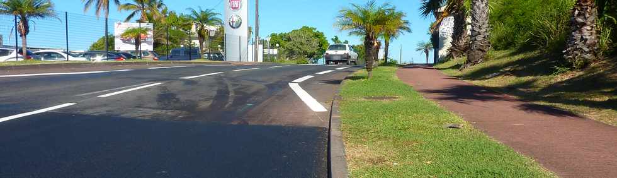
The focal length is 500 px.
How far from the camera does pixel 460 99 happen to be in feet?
31.0

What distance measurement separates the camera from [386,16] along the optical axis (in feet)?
39.1

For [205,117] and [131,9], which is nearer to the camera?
[205,117]

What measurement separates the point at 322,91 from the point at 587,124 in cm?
635

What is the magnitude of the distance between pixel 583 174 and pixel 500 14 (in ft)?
73.7

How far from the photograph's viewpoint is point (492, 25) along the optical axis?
2562 cm

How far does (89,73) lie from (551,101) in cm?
1326

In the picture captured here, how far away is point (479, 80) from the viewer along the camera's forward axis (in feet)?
47.2

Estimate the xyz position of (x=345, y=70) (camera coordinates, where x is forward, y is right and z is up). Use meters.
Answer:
(22.39, 1.69, 0.84)

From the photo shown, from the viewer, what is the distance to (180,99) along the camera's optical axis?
9672 millimetres

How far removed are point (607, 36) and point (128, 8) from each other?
42006 mm

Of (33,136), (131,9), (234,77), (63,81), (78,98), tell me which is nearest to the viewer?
(33,136)

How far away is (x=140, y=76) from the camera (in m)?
14.8

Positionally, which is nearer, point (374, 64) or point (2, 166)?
point (2, 166)

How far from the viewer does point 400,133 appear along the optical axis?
5.69m

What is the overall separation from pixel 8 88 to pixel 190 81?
14.6 feet

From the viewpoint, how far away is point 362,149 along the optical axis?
4.93 metres

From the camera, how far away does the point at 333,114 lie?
7398mm

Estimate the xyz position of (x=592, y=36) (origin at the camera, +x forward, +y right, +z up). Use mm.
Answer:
(11438, 6536, 1211)

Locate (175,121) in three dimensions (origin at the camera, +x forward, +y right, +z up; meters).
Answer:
(7.13, -1.90, -0.47)

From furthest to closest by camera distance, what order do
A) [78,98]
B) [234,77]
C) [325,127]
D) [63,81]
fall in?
[234,77], [63,81], [78,98], [325,127]

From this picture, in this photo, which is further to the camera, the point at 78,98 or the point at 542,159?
the point at 78,98

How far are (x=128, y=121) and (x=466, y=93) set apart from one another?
6863 millimetres
